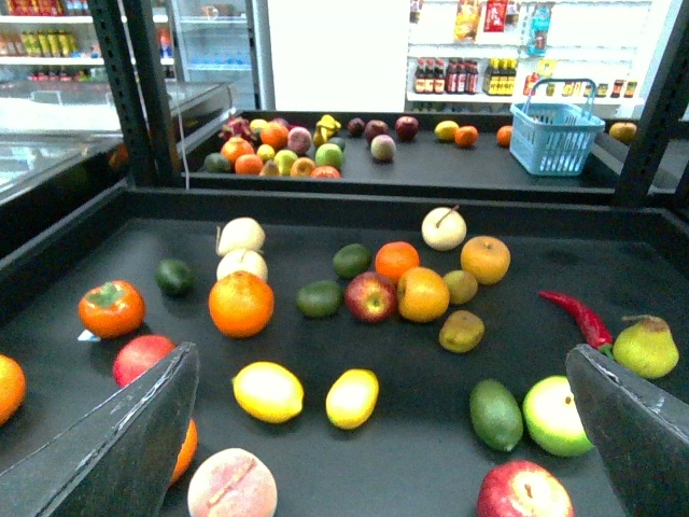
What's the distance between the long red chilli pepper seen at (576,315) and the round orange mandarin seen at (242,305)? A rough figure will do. 21 inches.
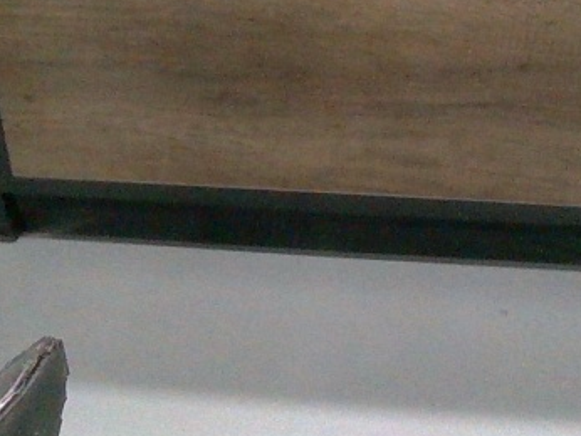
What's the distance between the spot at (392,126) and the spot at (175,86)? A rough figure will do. 12 inches.
